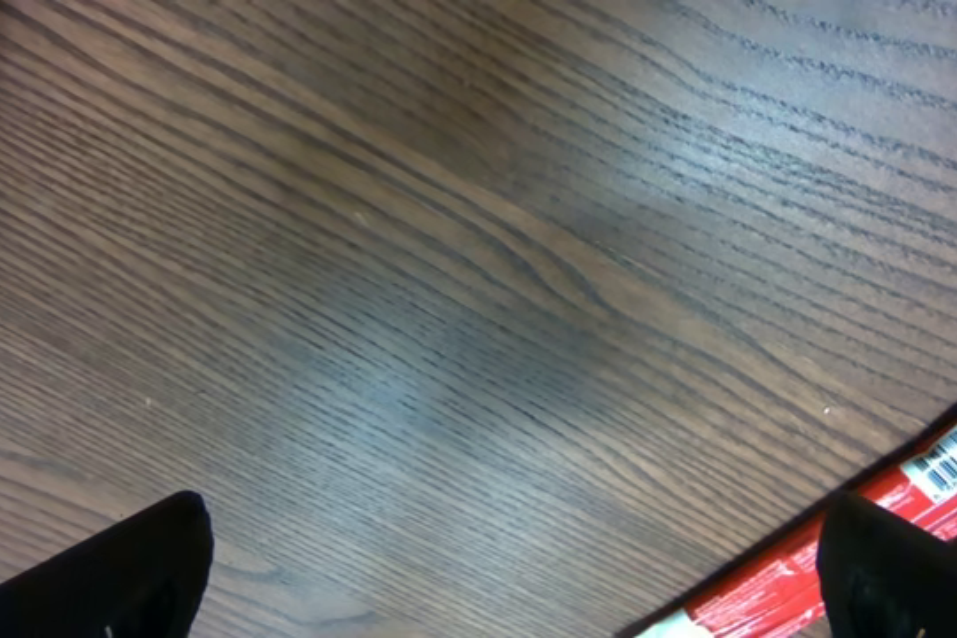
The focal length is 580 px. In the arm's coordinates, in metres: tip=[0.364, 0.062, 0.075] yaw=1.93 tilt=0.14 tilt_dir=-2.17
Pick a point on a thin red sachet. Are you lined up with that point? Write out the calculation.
Thin red sachet: at (929, 497)
Spot straight below the gripper: (524, 341)
Gap right in the picture ≈ 0.123 m
Gap up in the picture ≈ -0.042 m
Picture right, in the arm's axes = (cos(yaw), sin(yaw)) = (cos(1.93), sin(1.93)) = (-0.352, 0.936)
Picture up, in the arm's axes = (-sin(yaw), cos(yaw)) = (-0.936, -0.352)
Move = gap right × picture right + gap up × picture up = 0.123 × (-0.352, 0.936) + (-0.042) × (-0.936, -0.352) = (-0.004, 0.130) m
Target = tip + move = (0.364, 0.062) + (-0.004, 0.130) = (0.360, 0.192) m
Length of the move = √((-0.004)² + 0.130²) = 0.130 m
Lined up (within 0.02 m)? 0.130 ≥ 0.02, so no
